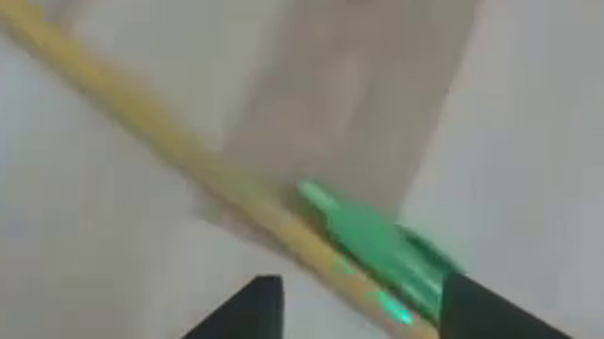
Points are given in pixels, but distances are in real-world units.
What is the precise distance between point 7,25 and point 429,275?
11.3cm

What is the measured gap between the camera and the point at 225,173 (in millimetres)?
170

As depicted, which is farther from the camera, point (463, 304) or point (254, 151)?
point (254, 151)

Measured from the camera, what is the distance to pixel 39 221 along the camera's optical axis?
0.159 meters

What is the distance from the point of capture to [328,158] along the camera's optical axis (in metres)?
0.178

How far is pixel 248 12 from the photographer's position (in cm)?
18.2

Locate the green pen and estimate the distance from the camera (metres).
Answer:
(373, 252), 0.167 metres

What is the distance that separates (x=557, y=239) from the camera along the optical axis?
186 millimetres

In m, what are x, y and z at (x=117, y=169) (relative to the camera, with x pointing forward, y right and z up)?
(0.166, -0.042, 0.000)

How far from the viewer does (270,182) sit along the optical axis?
0.567ft

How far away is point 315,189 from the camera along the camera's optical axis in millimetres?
170

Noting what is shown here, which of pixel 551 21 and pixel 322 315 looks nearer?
pixel 322 315

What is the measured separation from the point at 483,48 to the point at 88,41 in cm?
10.1

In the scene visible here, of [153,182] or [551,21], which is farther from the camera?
[551,21]

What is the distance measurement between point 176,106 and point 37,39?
0.116 feet

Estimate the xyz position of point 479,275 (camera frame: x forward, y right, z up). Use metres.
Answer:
(0.179, 0.043, -0.026)

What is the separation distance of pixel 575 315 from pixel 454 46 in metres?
0.075

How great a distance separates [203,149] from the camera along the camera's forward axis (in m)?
0.170
